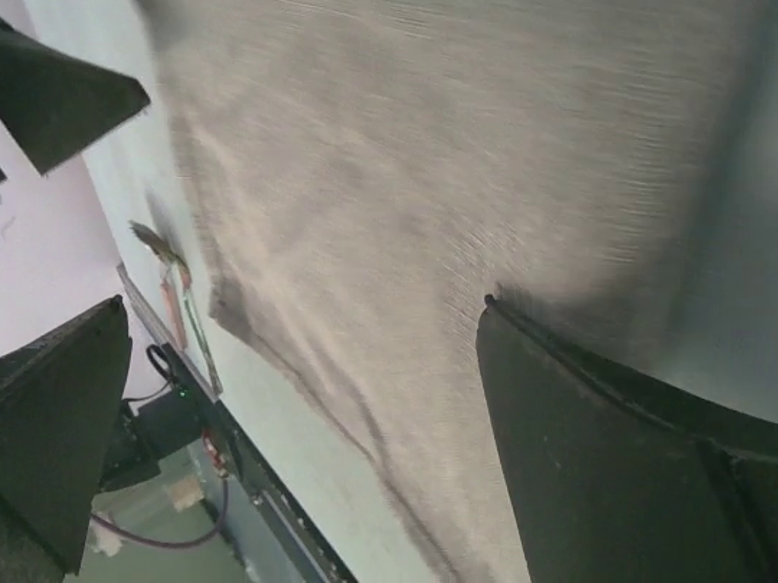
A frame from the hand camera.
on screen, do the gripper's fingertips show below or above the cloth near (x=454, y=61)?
below

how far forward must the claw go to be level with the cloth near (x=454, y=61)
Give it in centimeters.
3.5 centimeters

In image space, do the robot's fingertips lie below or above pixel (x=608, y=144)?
below

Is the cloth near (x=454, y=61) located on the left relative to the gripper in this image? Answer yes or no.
no

